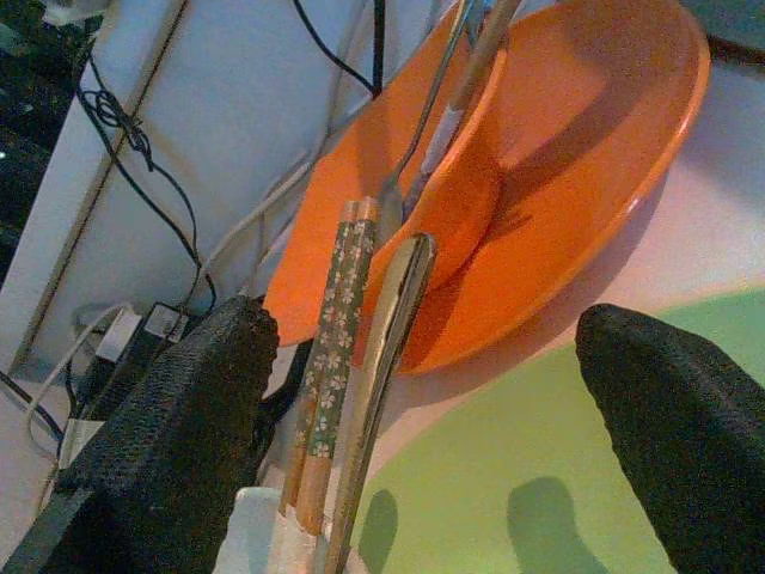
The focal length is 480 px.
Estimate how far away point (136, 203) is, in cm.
43.8
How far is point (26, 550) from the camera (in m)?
0.051
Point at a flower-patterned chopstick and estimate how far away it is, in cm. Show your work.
Position in the image: (336, 364)
Endpoints: (303, 527), (364, 199)
Size in pixels = sqrt((364 - 303)**2 + (527 - 199)**2) = 334 px
True size ~ 8.6 cm
Distance from the camera = focal length * true size / size in pixels = 480 * 8.6 / 334 = 12.4 cm
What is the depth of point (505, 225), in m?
0.222
